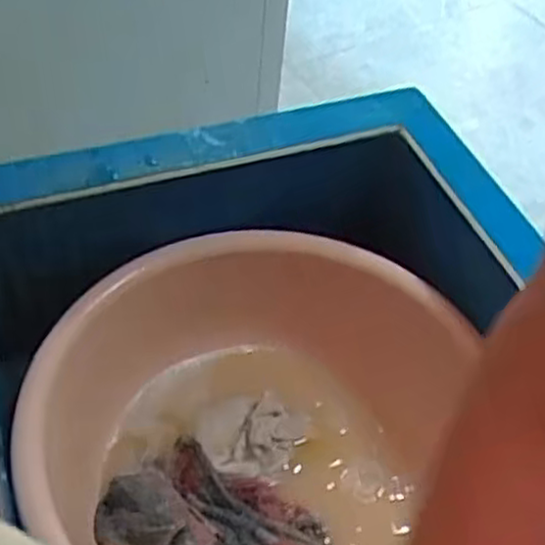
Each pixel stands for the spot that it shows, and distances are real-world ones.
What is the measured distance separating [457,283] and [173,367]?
0.289 m

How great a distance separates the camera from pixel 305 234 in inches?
27.44

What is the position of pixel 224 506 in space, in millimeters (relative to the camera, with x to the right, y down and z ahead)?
(-41, 202, 631)

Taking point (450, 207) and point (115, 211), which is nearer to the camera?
point (115, 211)

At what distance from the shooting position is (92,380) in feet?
2.257

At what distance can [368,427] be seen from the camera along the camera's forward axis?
69.5 cm

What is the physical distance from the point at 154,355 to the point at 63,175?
190 mm

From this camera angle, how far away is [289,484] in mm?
653

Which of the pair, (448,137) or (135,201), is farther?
(448,137)

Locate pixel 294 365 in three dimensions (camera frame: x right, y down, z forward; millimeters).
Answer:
(22, 92, 733)

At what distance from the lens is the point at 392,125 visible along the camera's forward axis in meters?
0.687

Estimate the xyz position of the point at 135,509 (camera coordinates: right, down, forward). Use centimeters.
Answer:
(-11.4, 19.7, 60.5)

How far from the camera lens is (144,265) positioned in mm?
651

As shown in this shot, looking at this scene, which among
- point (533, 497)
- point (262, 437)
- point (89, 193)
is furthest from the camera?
point (262, 437)

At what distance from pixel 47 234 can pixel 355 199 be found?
27.9cm

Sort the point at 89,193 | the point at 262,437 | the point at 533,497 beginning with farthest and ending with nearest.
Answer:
the point at 262,437, the point at 89,193, the point at 533,497

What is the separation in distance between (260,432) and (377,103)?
32.4cm

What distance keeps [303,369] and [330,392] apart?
36mm

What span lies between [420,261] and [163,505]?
32.9cm

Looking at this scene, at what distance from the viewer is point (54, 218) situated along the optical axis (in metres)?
0.607

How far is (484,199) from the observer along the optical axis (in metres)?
0.718

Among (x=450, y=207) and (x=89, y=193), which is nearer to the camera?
(x=89, y=193)

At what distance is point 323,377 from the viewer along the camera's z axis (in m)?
0.720
